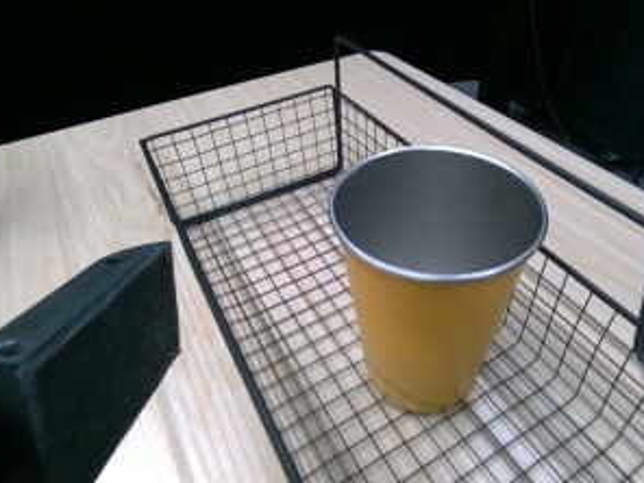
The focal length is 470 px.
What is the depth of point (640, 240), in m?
0.331
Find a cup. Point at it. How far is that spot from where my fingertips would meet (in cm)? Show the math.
Where the fingertips would meet: at (395, 258), depth ≈ 11.2 cm
Cup: at (436, 288), depth ≈ 15.7 cm
Ahead = object depth − fingertip depth = 15.7 − 11.2 = 4.5 cm
Right of the fingertips ≈ 1.7 cm
Down from the fingertips ≈ 1.3 cm
Distance = √(ahead² + right² + down²) = √(4.5² + 1.7² + 1.3²) = 5.0 cm
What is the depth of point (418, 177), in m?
0.226
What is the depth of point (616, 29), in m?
1.312
